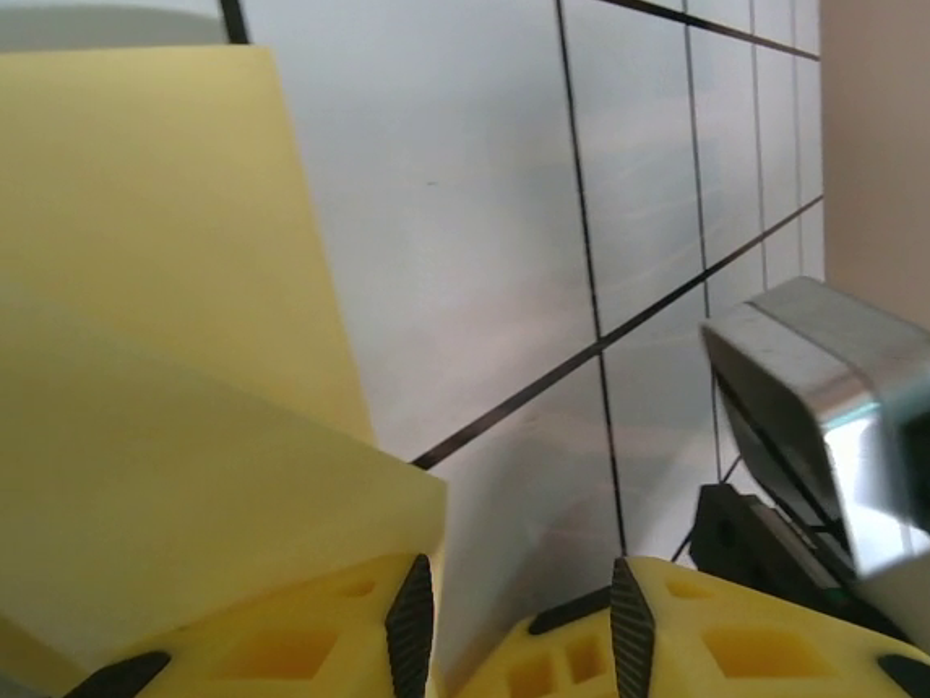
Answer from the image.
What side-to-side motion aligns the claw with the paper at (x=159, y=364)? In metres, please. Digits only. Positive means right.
-0.047
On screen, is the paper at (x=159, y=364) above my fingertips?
yes
